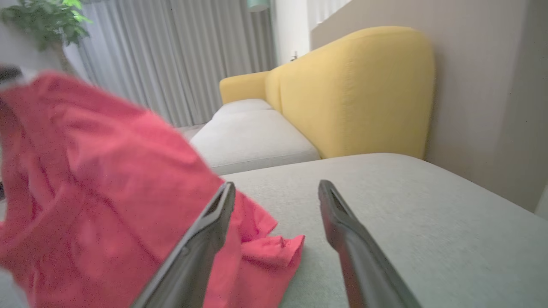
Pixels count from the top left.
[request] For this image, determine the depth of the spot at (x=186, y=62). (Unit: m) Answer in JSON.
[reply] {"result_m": 3.352}
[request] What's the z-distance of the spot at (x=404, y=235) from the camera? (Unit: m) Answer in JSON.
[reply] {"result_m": 0.261}
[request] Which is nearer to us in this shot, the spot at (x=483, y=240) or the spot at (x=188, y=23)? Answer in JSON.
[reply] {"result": "spot at (x=483, y=240)"}
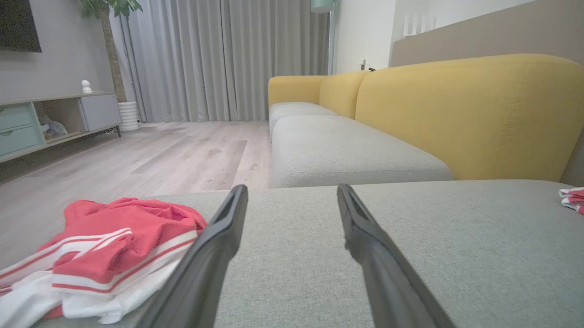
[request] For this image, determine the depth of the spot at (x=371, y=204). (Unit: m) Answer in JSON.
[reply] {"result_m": 0.384}
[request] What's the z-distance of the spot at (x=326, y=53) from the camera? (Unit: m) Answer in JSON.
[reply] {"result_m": 3.588}
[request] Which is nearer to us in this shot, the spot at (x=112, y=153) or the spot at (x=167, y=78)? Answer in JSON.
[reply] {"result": "spot at (x=112, y=153)"}
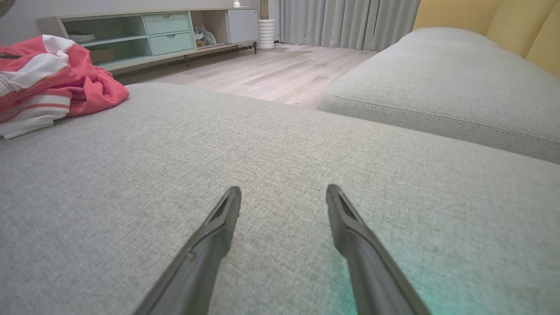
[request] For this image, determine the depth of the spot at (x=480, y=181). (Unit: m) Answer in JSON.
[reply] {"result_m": 0.141}
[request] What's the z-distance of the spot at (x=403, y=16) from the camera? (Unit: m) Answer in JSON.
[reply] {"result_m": 2.660}
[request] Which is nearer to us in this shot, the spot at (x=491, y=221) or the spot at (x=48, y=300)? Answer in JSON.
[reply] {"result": "spot at (x=48, y=300)"}
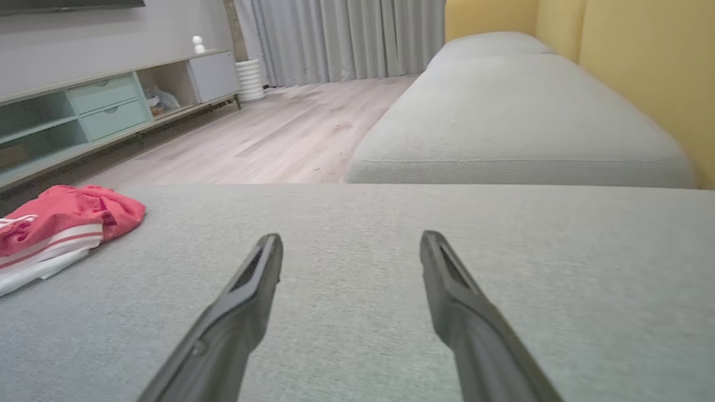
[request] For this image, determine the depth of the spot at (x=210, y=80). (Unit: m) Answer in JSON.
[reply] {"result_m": 2.743}
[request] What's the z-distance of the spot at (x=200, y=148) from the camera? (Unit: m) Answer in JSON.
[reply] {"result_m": 2.163}
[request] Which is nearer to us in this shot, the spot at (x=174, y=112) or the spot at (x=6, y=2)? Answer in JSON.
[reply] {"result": "spot at (x=6, y=2)"}
